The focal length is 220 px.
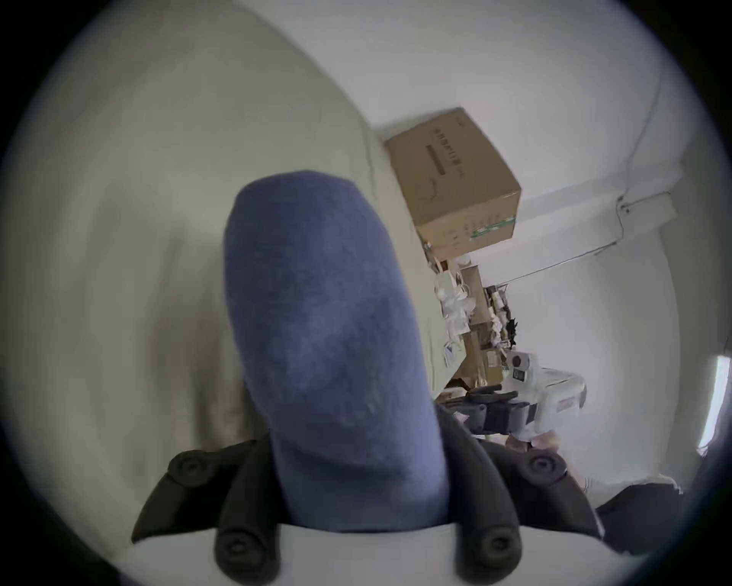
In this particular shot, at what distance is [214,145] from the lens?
13.6 centimetres

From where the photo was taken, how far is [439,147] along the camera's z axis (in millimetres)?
859

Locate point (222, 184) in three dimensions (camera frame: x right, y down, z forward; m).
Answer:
(-0.122, -0.093, 0.143)

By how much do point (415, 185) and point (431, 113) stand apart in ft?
1.588

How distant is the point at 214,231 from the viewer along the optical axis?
0.133 metres

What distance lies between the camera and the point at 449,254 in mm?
1200

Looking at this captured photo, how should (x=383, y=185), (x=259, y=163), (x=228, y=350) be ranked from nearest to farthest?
(x=228, y=350) < (x=259, y=163) < (x=383, y=185)

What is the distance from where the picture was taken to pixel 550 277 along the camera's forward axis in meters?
2.316

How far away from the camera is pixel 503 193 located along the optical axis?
700 millimetres

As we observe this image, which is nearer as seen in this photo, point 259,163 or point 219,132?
point 219,132

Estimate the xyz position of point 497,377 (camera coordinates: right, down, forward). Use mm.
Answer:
(932, 594, 1290)

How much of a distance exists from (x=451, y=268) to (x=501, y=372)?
2.715 ft

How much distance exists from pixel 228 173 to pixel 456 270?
1631 mm

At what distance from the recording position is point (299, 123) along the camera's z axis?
27.6 cm

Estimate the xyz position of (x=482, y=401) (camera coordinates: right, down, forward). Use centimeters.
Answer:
(14.1, 13.0, 21.8)

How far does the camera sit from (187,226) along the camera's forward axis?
0.112 meters

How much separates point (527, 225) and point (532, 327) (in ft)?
4.635

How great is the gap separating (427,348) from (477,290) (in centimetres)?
152.6

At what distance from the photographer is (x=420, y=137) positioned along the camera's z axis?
0.915 metres

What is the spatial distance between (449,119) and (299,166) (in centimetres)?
108.5

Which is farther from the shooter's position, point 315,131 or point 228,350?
point 315,131

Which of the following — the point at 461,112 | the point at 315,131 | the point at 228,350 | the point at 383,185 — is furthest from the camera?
the point at 461,112

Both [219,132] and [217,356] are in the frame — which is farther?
[219,132]
